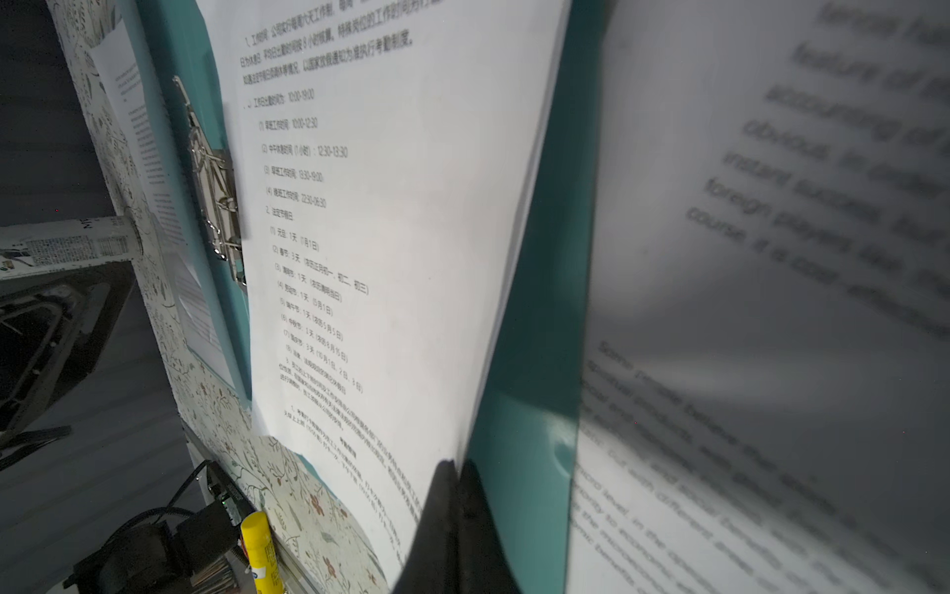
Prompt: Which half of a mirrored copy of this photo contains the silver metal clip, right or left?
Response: right

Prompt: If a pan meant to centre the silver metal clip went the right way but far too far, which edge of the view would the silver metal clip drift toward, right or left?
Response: right

